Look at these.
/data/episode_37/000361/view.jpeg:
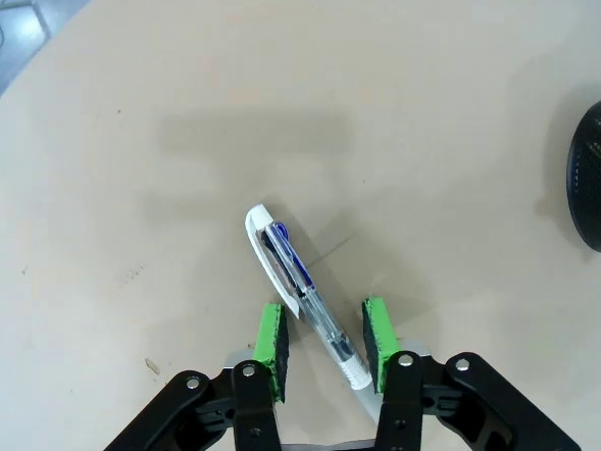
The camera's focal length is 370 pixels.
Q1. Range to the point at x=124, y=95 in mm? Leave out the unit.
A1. 146

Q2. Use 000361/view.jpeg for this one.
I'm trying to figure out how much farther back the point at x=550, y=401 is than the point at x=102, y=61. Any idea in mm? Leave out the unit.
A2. 23

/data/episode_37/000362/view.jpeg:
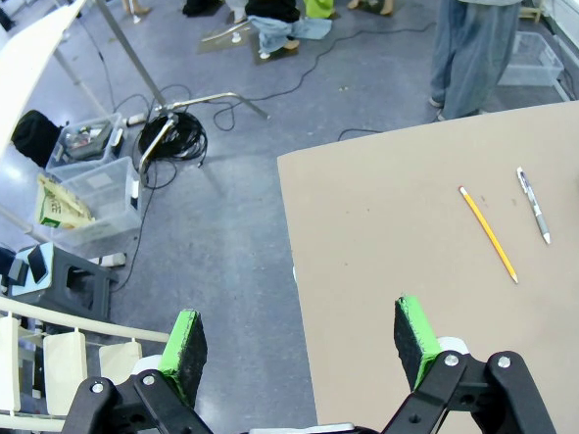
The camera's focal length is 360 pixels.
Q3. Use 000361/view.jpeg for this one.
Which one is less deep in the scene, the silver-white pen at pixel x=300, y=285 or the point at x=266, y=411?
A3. point at x=266, y=411

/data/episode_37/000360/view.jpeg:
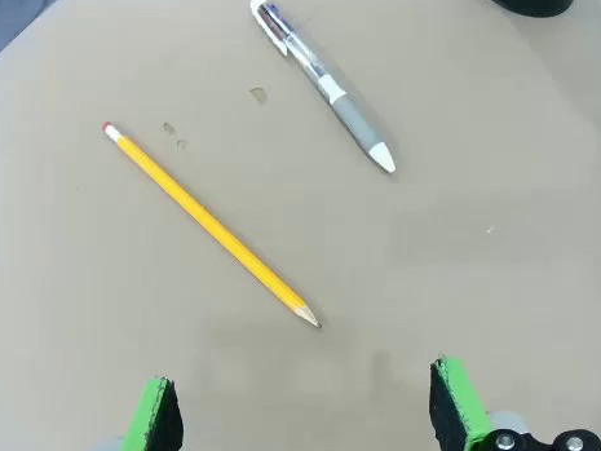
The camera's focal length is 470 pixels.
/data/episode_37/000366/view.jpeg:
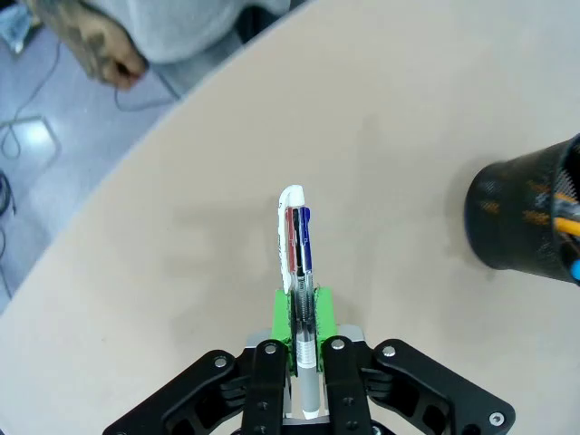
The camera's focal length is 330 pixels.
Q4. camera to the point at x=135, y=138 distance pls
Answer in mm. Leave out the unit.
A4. 1158

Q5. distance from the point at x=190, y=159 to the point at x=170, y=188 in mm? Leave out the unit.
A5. 24

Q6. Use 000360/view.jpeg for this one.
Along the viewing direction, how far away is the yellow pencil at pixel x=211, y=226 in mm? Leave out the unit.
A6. 257

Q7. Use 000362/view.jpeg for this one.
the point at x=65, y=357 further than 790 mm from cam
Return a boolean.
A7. True

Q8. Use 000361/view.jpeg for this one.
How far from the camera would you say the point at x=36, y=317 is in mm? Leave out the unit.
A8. 170

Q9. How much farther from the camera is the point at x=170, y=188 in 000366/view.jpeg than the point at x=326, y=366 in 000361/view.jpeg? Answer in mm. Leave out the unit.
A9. 52

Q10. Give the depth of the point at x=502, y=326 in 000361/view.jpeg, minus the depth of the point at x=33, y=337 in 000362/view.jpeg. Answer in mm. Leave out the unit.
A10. -1009

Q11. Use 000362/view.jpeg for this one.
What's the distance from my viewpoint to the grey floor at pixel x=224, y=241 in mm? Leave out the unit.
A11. 1633

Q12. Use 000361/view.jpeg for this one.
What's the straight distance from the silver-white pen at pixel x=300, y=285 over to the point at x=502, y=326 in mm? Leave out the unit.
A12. 102

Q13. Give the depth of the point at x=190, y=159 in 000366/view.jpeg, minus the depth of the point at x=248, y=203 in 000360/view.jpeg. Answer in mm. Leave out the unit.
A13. -46

